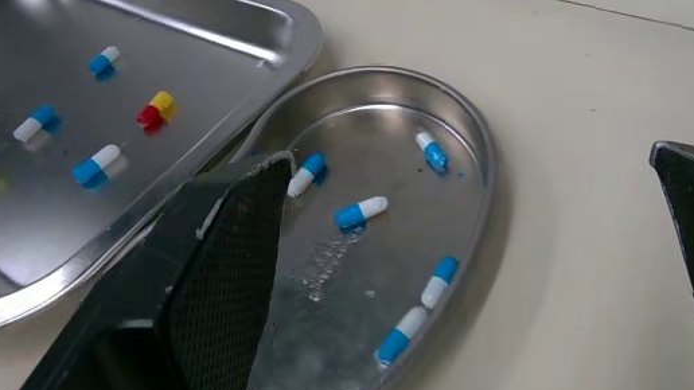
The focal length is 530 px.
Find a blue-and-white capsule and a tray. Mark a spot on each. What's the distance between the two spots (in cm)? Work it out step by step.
Blue-and-white capsule: at (440, 273), depth ~ 18.8 cm
Tray: at (344, 287), depth ~ 19.4 cm
Gap across the image ~ 3.6 cm
Depth gap = 19.4 - 18.8 = 0.6 cm
Distance = sqrt(gap across the image**2 + depth gap**2) = sqrt(3.6**2 + 0.6**2) = 3.6 cm
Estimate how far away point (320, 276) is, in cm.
19.8
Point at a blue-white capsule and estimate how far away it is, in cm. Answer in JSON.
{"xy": [437, 159], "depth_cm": 22.4}
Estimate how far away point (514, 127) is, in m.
0.236
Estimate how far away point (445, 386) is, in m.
0.161
